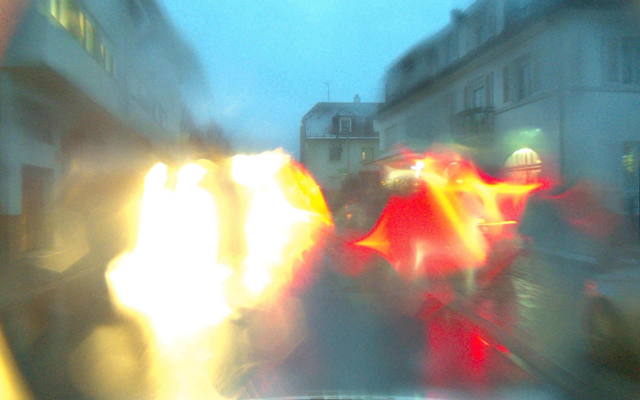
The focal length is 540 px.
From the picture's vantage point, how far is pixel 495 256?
386 inches

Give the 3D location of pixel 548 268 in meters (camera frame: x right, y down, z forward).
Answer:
(4.15, 1.27, 10.01)

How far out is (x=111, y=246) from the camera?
1617cm

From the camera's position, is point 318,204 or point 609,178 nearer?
point 609,178

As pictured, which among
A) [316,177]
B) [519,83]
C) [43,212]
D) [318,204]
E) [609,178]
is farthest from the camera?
[316,177]

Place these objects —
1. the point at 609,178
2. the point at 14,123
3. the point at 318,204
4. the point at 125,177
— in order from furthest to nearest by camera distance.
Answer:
the point at 318,204, the point at 125,177, the point at 609,178, the point at 14,123

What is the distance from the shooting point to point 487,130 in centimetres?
2291

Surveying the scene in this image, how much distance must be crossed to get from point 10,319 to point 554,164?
1701 cm

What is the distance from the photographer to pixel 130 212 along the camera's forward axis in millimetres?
25969

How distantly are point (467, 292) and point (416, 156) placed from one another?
2429 centimetres

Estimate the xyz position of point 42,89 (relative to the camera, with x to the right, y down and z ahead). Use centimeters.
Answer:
(-743, -269, 1414)

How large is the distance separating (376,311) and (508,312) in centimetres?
169

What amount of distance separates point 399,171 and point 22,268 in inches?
1030

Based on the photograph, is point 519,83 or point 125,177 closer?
point 519,83

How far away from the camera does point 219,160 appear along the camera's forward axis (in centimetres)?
4558

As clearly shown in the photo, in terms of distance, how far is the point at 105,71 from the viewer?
1772 centimetres

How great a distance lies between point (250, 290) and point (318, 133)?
140 feet

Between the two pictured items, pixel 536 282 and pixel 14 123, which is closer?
pixel 536 282

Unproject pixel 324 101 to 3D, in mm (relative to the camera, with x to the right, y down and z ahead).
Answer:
(-87, -9123, 54247)

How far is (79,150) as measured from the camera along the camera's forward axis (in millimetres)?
19165

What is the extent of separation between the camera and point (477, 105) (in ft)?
81.1

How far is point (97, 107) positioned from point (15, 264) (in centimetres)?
674

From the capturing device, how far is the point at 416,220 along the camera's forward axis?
34.9ft
